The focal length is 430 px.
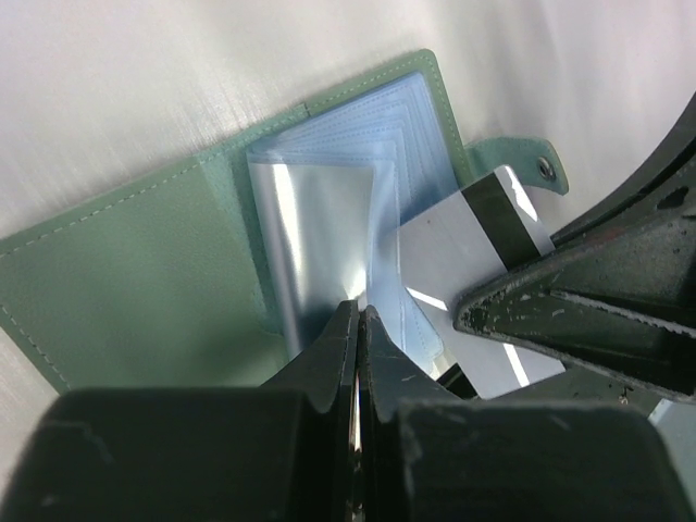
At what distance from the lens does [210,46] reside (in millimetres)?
126

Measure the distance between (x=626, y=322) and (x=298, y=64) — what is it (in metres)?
0.142

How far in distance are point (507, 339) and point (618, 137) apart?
153mm

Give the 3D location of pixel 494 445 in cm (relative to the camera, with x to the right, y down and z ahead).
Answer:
(1.0, 1.4, 3.1)

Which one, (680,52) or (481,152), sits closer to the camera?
(481,152)

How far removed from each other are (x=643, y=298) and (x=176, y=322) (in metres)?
0.152

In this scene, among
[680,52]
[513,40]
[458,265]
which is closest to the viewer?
[458,265]

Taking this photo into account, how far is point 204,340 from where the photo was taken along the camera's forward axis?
13.3 cm

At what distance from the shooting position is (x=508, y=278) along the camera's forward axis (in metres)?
0.152

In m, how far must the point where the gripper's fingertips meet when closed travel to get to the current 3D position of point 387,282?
0.019

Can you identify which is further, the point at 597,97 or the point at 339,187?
the point at 597,97

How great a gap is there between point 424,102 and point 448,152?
0.90 inches

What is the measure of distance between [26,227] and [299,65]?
0.305 feet

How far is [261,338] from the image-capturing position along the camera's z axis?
14.2cm

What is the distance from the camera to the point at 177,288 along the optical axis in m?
0.129

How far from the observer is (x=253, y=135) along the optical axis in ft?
0.444

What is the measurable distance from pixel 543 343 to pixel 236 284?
4.35 inches

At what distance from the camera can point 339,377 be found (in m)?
0.083

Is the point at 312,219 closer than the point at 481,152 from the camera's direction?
Yes

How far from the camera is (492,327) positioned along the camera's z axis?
0.159m

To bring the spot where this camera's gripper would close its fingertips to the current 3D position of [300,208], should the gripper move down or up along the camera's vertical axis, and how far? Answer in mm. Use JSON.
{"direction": "up", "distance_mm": 36}

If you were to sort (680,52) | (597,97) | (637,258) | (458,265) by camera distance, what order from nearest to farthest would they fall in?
(637,258) < (458,265) < (597,97) < (680,52)

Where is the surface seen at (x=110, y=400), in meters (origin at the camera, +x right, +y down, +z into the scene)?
(-0.020, 0.011, 0.034)

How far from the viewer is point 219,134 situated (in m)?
0.130

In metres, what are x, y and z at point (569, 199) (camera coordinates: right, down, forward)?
(0.111, -0.032, 0.218)

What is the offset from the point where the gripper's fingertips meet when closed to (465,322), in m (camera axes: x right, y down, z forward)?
(0.042, 0.004, 0.012)

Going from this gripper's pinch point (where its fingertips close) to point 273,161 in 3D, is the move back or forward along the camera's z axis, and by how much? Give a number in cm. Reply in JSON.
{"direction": "back", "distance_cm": 1.9}
